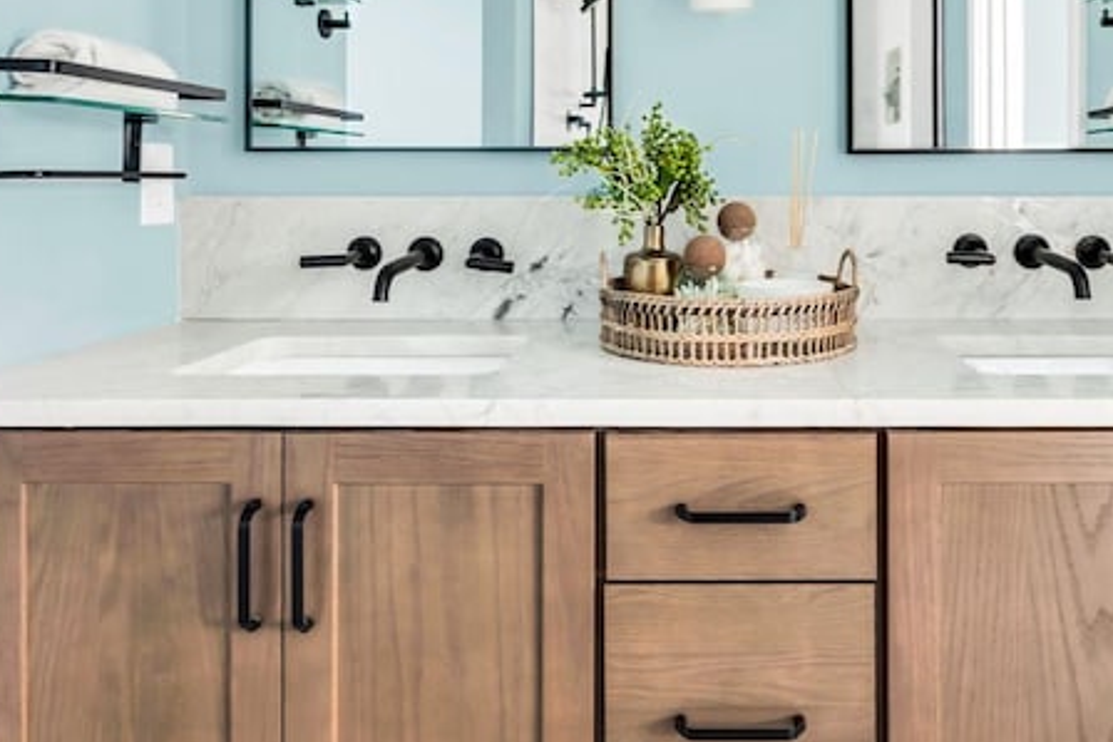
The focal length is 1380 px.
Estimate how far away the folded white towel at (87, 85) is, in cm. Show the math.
Endpoints: (9, 52), (174, 72)
Actual size ~ 20.7 cm
Apparent size = sqrt((174 - 9)**2 + (72 - 52)**2) = 166 px
Depth = focal length * actual size / apparent size = 1380 * 20.7 / 166 = 172.1 cm
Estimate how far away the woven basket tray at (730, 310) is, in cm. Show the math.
Endpoints: (599, 333), (859, 305)
Actual size ~ 34.0 cm
Apparent size = sqrt((859 - 599)**2 + (333 - 305)**2) = 262 px
Depth = focal length * actual size / apparent size = 1380 * 34.0 / 262 = 179.1 cm
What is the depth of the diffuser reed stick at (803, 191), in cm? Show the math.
Endpoints: (805, 132), (794, 250)
Actual size ~ 18.8 cm
Apparent size = sqrt((805 - 794)**2 + (250 - 132)**2) = 119 px
Depth = focal length * actual size / apparent size = 1380 * 18.8 / 119 = 218.0 cm
